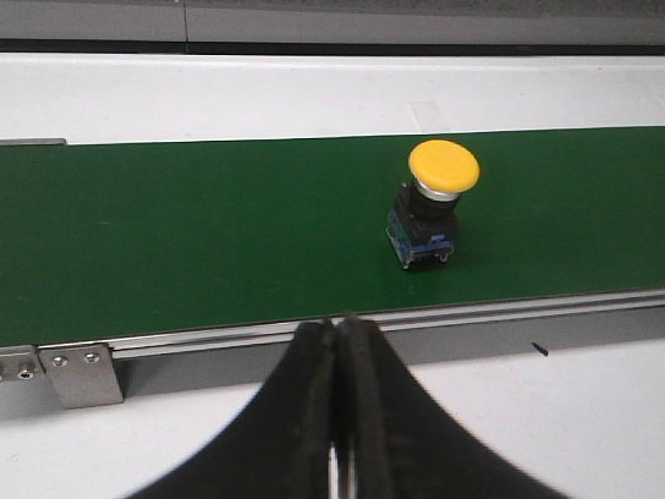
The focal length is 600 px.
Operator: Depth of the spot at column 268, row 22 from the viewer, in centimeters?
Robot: 57.1 cm
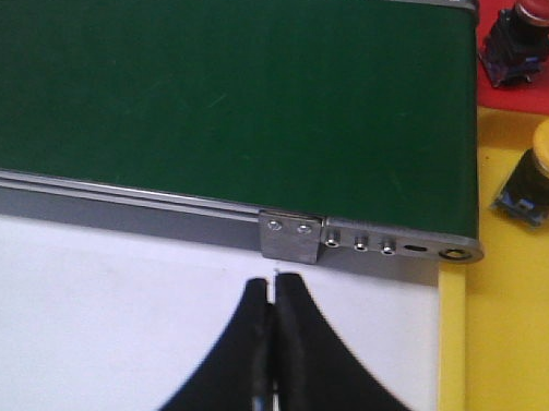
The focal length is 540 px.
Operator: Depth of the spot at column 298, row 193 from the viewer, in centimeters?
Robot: 27.8 cm
